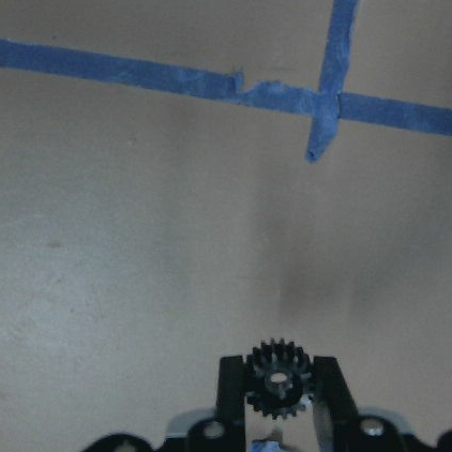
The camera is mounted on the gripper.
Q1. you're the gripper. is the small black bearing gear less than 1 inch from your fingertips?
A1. yes

